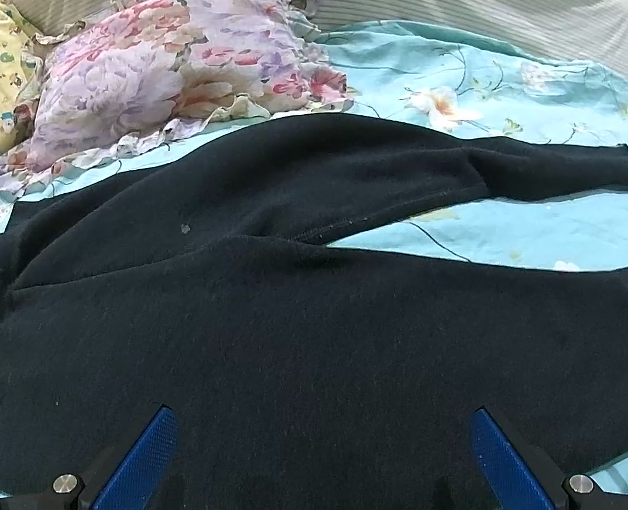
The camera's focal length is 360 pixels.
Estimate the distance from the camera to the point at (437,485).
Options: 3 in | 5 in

5 in

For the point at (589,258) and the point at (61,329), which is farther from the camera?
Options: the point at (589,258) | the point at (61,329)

the point at (589,258)

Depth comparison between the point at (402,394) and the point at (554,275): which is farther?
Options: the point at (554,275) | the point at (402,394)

the point at (554,275)

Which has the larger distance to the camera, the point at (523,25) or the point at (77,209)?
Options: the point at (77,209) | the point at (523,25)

the point at (523,25)

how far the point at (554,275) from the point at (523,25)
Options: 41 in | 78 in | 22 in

22 in

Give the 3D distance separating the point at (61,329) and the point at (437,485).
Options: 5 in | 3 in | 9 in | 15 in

9 in

